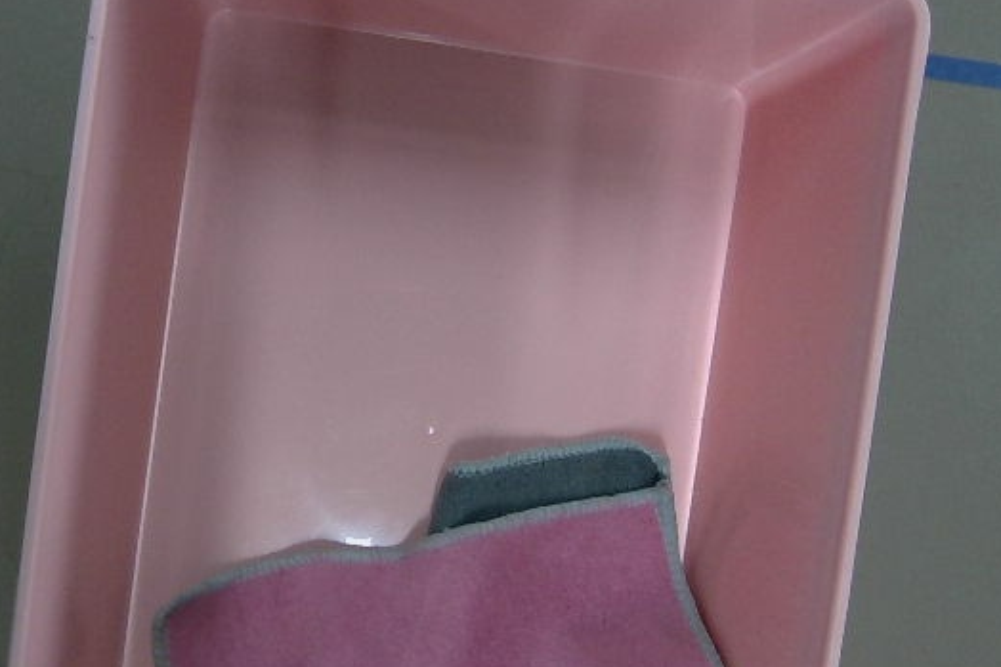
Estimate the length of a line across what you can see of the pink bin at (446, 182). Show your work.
True size ≈ 24.5 cm
Edge pixels: (54, 316), (870, 422)
Size in pixels = √((870 − 54)² + (422 − 316)²) = 823 px
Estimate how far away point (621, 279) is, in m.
0.36
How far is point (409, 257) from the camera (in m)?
0.36
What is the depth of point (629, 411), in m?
0.37
